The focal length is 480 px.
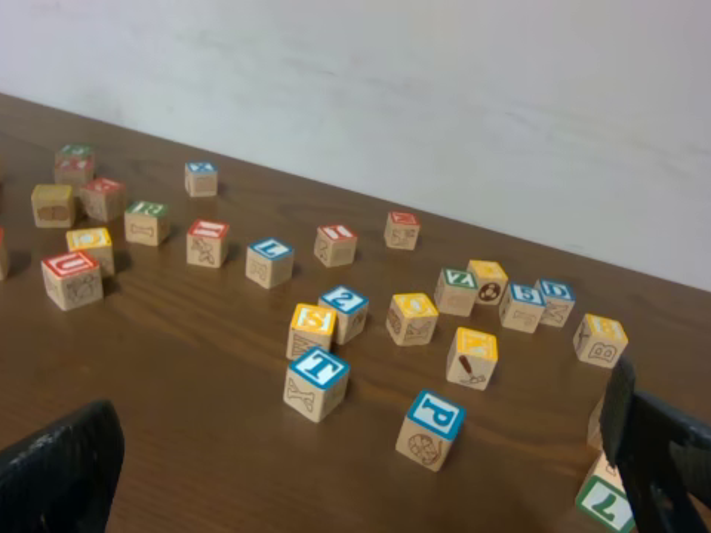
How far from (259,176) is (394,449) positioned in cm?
42.6

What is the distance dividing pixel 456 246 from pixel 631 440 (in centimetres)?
48.1

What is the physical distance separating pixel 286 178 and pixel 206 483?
44.9 centimetres

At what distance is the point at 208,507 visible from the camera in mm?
249

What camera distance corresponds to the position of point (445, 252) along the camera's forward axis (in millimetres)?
541

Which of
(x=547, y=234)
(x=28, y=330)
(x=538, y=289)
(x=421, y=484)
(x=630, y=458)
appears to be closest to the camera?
(x=630, y=458)

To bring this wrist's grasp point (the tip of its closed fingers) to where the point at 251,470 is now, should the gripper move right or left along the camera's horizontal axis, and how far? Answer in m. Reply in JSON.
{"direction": "left", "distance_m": 0.059}

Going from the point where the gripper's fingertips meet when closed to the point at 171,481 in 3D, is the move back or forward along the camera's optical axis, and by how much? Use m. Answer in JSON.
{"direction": "forward", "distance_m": 0.162}

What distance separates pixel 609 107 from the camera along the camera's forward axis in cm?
51.6

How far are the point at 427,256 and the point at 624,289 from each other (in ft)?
0.760

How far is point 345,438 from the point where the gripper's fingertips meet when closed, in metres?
0.219

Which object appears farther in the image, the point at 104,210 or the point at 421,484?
the point at 104,210

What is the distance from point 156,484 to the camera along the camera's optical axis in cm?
25.4

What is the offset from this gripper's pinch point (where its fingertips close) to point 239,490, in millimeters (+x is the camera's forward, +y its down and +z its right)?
(165, 87, -63)

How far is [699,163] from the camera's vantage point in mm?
517

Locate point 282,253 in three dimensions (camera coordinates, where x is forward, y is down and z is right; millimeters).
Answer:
(416, -11, -63)

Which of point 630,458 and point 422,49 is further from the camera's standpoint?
point 422,49

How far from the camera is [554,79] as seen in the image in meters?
0.519

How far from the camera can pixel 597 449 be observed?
1.081 feet

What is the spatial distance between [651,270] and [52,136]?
78.0 centimetres

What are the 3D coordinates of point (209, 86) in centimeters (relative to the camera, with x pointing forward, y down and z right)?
(63.5, -23.9, -19.3)

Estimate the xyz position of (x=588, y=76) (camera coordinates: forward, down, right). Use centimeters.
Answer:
(50.9, -20.4, 25.0)

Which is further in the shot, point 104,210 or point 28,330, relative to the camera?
point 104,210

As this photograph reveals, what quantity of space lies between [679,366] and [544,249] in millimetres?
204

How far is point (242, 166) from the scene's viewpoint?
651mm

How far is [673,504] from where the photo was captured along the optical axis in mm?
78

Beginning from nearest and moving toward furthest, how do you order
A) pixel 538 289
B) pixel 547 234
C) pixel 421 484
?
pixel 421 484 < pixel 538 289 < pixel 547 234
